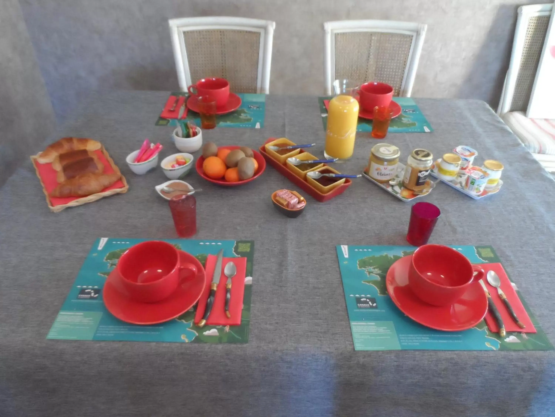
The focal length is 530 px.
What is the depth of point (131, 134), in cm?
159.6
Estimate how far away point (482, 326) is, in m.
1.032
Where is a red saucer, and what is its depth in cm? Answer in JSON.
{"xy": [160, 307], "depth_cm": 103.8}
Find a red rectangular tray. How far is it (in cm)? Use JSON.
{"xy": [300, 180], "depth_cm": 136.5}
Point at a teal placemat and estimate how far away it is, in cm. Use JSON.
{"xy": [180, 329], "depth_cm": 101.8}
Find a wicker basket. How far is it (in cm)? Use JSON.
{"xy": [81, 198], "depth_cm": 130.1}
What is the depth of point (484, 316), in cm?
104.3
